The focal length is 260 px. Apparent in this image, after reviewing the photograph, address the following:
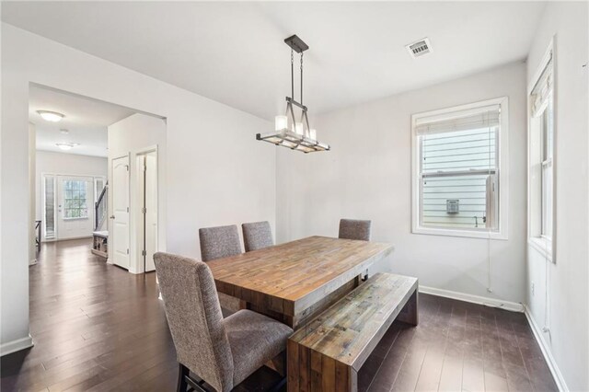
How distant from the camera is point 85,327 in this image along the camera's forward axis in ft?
8.50

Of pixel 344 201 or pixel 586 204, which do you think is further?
pixel 344 201

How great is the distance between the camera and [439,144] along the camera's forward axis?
11.7 feet

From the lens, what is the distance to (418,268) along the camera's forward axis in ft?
11.8

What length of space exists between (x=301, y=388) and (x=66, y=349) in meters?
2.15

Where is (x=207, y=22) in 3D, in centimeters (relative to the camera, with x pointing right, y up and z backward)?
(-76, 152, -224)

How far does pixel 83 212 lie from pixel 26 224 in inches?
299

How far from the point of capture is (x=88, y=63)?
2666mm

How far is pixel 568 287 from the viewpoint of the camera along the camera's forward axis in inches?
64.7

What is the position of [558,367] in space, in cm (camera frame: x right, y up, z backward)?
(187, -122, -182)

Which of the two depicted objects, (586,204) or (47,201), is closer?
(586,204)

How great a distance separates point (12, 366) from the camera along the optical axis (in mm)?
1991

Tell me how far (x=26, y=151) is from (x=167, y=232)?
62.3 inches

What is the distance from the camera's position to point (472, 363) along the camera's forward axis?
6.63 ft

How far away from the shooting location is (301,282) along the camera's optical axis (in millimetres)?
1609

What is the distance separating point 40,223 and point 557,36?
1017 cm

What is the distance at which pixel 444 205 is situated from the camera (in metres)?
3.52

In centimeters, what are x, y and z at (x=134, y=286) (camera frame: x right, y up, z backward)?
(-237, -135, -381)

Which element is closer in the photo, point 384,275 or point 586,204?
point 586,204

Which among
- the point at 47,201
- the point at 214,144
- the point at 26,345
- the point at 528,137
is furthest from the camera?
the point at 47,201

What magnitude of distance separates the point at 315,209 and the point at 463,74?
9.40ft

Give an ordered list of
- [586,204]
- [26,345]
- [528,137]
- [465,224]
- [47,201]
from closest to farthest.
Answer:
[586,204]
[26,345]
[528,137]
[465,224]
[47,201]

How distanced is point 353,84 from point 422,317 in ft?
9.78
